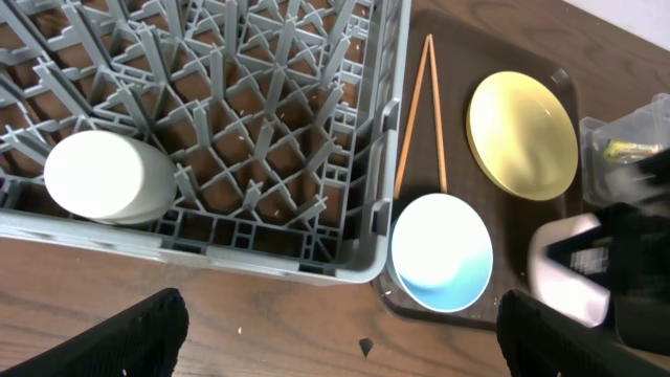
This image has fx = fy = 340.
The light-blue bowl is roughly 11 cm across.
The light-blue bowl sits 39 cm from the camera.
